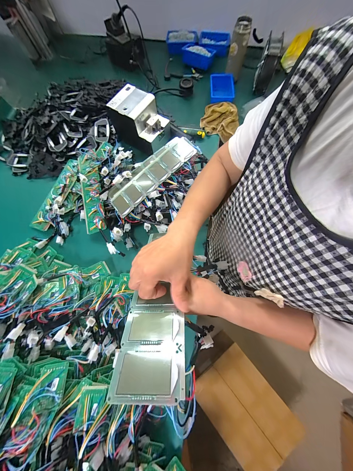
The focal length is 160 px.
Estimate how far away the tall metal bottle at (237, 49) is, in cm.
70.3
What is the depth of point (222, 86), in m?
0.69
